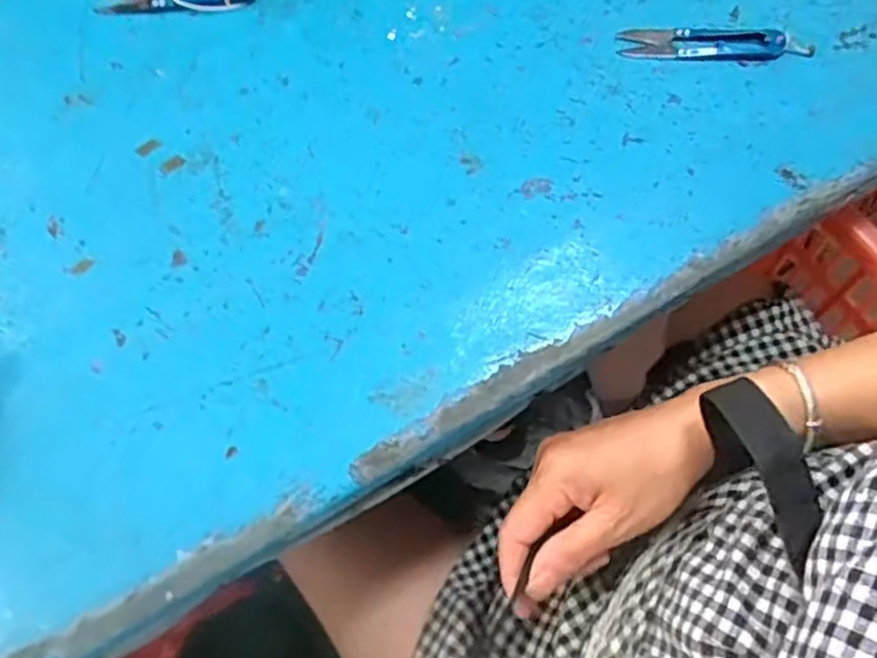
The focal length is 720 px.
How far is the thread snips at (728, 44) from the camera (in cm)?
47.2
